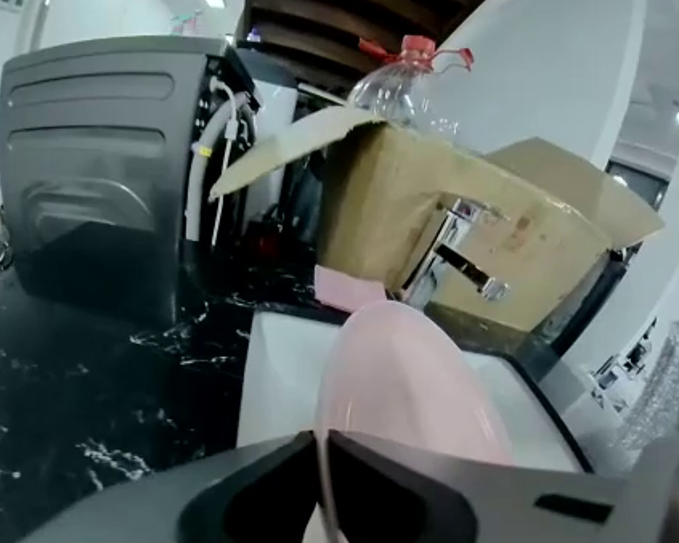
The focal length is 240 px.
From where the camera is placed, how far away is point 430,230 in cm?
34.0

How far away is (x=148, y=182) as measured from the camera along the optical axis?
35.7 cm

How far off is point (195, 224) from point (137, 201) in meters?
0.122

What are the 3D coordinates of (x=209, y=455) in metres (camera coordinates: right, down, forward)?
(-0.070, 0.099, 0.097)

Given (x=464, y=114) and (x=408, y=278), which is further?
(x=464, y=114)

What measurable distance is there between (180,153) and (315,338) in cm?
38.1

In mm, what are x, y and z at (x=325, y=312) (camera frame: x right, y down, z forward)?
(-16, 47, 275)

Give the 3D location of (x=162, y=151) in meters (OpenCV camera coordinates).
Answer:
(-0.293, -0.218, 0.341)

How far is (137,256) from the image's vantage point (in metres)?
0.229

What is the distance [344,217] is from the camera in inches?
16.12

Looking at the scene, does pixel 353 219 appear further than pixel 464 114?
No

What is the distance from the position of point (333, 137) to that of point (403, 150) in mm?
91

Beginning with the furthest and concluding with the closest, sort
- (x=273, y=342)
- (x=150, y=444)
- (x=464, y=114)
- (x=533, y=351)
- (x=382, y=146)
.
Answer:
(x=464, y=114), (x=533, y=351), (x=382, y=146), (x=273, y=342), (x=150, y=444)

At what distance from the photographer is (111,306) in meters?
0.155

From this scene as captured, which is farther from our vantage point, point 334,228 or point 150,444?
point 334,228

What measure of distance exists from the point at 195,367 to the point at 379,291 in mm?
274

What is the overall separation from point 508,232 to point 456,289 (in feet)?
0.436

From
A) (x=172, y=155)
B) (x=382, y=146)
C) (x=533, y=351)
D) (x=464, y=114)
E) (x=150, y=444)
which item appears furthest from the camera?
(x=464, y=114)

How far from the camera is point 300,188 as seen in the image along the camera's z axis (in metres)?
1.313

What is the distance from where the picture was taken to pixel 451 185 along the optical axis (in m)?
0.325

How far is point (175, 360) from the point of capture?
14.2cm

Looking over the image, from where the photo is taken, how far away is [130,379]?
11.3cm

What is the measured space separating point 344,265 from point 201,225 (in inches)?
11.40
